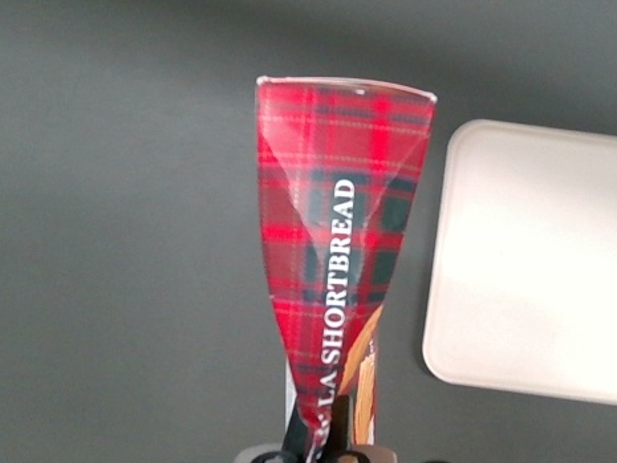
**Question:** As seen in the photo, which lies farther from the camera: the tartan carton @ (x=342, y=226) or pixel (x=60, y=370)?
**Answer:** Pixel (x=60, y=370).

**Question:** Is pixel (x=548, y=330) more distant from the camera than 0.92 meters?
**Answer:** No.

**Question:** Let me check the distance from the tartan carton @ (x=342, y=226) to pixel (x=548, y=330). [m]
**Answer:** 0.47 meters.

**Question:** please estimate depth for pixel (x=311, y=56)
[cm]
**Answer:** 53 centimeters.

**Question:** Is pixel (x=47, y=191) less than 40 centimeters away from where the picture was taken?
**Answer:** No.

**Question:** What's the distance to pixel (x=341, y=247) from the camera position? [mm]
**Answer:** 116 millimeters.

